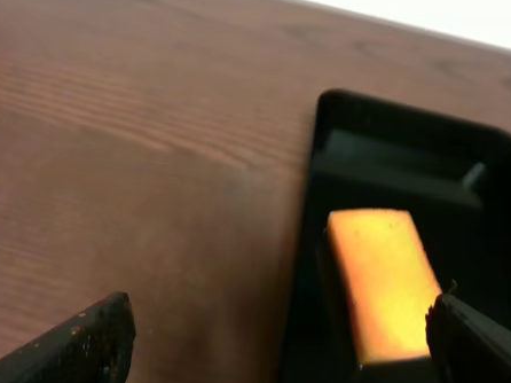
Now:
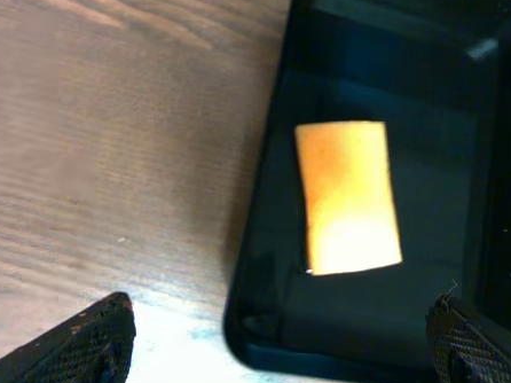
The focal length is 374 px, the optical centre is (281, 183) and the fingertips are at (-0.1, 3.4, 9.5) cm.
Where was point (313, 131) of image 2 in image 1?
[346, 215]
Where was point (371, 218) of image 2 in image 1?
[415, 295]
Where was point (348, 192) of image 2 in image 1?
[388, 270]
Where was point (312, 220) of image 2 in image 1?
[356, 298]
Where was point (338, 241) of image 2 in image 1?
[387, 317]
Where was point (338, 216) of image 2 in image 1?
[382, 293]
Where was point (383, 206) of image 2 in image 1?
[426, 284]
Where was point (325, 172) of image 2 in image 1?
[363, 252]
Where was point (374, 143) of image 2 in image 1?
[404, 226]
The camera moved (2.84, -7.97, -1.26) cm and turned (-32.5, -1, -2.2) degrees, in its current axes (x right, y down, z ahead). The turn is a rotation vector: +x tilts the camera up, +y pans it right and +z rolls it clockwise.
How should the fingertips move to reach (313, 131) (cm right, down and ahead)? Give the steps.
Match in image 1: (346, 215)
Lens distortion: small
Without the rotation = (346, 215) rotated by (32.5, 1, 2.2) degrees = (364, -10)
Disparity in y = -10 - 131 = -141 px
Pixels from centre = -10 - 183 = -193 px
Depth = (focal length × move down - pixels from centre × move ahead) / disparity = (374 × (-7.97) - (-193) × (-1.26)) / (-141) = (-2980.78 - 243.18) / (-141) = -3223.96 / (-141) = 22.9 cm
Right of the camera = (x - centre x) × depth / focal length = (313 - 281) × 22.9 / 374 = 2.0 cm
Down from the camera = (y - centre y) × depth / focal length = (131 - 183) × 22.9 / 374 = -3.2 cm
From the fingertips = (right, down, depth) - fingertips = (2.0, -3.2, 22.9) - (-0.1, 3.4, 9.5) = (2.1, -6.6, 13.4) cm
Between the fingers? no
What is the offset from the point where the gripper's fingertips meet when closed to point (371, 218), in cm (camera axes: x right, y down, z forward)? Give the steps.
Match in image 1: (415, 295)
Lens distortion: small
Without the rotation = (415, 295) rotated by (32.5, 1, 2.2) degrees = (421, 82)
Disparity in y = 82 - 218 = -136 px
Pixels from centre = 82 - 183 = -101 px
Depth = (focal length × move down - pixels from centre × move ahead) / disparity = (374 × (-7.97) - (-101) × (-1.26)) / (-136) = (-2980.78 - 127.26) / (-136) = -3108.04 / (-136) = 22.9 cm
Right of the camera = (x - centre x) × depth / focal length = (371 - 281) × 22.9 / 374 = 5.5 cm
Down from the camera = (y - centre y) × depth / focal length = (218 - 183) × 22.9 / 374 = 2.1 cm
From the fingertips = (right, down, depth) - fingertips = (5.5, 2.1, 22.9) - (-0.1, 3.4, 9.5) = (5.6, -1.3, 13.4) cm
Between the fingers? no
